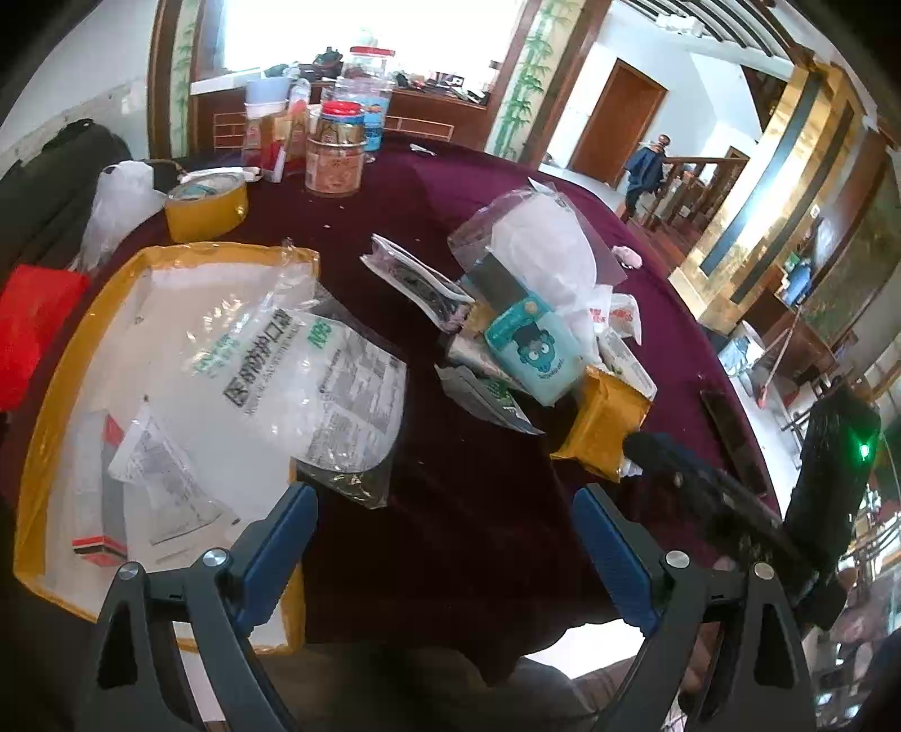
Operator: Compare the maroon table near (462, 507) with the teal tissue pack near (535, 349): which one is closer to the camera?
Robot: the maroon table
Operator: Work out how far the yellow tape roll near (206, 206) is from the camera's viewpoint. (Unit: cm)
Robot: 27.6 centimeters
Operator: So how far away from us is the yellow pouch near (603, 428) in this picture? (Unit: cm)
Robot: 24.2 centimeters
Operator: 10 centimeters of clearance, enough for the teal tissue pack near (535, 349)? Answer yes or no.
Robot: yes
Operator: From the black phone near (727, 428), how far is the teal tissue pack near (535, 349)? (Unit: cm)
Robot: 32.1 centimeters
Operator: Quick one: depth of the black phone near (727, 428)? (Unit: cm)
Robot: 34.0 centimeters
